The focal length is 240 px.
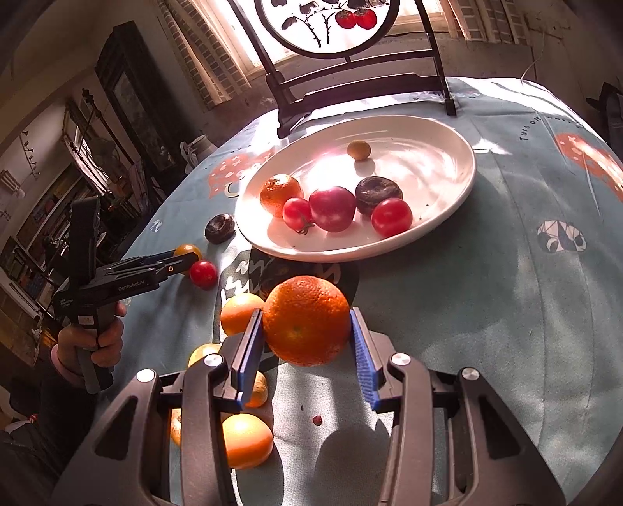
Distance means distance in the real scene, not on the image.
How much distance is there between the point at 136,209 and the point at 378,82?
3206mm

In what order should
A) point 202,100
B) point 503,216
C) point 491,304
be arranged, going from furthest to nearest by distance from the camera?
1. point 202,100
2. point 503,216
3. point 491,304

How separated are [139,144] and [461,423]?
2.153 meters

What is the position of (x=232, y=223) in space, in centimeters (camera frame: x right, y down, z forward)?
(-9.6, -3.9, 29.0)

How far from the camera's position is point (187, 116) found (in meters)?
1.300

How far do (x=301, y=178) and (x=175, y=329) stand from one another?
0.771 feet

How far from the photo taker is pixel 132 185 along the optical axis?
163.3cm

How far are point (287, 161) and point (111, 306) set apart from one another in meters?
0.288

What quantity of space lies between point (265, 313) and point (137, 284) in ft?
0.494

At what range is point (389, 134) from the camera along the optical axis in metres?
0.278

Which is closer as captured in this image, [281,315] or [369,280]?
[281,315]

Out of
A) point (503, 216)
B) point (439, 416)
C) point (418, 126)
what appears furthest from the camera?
point (418, 126)

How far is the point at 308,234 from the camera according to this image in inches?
8.48

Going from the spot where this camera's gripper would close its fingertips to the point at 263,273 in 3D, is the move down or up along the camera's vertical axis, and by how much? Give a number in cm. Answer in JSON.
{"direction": "up", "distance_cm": 2.1}

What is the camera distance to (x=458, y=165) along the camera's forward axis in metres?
0.188

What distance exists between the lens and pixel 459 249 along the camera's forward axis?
0.505 feet

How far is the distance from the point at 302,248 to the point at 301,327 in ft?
0.362

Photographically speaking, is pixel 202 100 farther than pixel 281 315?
Yes

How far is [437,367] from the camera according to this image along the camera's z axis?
0.112 metres

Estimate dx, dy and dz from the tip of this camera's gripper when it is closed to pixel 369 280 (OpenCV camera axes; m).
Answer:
(0.044, -0.017, 0.043)

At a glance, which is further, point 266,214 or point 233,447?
point 266,214

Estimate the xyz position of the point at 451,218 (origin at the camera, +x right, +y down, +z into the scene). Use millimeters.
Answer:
(119, -30, 174)

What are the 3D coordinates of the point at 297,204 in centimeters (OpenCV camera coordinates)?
(-1.0, -4.4, 20.9)

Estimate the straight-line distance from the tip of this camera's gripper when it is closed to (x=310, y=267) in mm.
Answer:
67

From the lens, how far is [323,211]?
0.188 meters

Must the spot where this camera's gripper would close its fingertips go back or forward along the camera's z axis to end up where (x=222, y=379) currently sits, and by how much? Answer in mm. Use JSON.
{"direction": "back", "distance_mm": 58}

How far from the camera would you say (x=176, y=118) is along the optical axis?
4.141 ft
